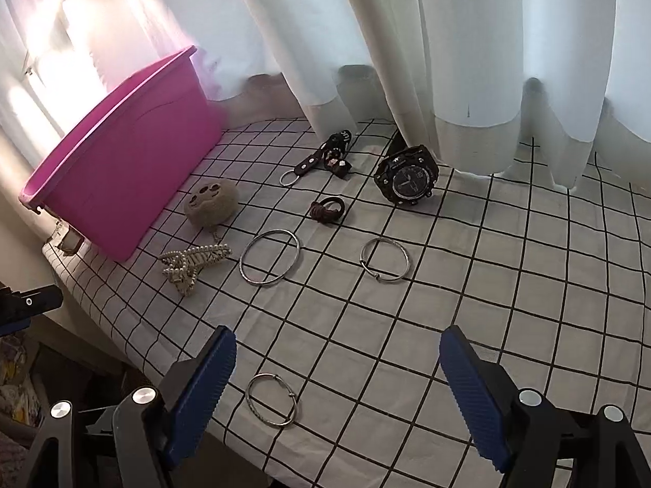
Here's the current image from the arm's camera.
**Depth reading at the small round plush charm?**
36.7 centimetres

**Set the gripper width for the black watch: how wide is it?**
6.4 centimetres

